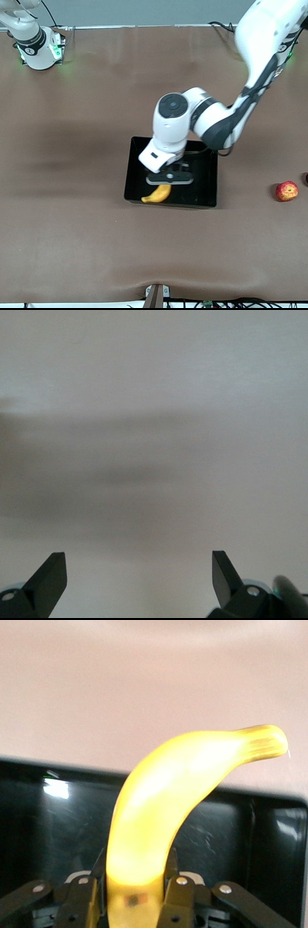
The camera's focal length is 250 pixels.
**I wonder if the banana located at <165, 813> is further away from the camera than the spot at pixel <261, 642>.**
No

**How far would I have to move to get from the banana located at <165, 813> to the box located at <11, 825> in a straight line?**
24.6 cm

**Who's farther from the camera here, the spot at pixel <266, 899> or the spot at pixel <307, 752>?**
The spot at pixel <307, 752>

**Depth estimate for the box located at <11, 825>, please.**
28.9 cm

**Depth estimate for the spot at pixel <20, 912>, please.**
9.7 cm

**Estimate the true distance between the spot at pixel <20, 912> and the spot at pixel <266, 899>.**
26.7 cm

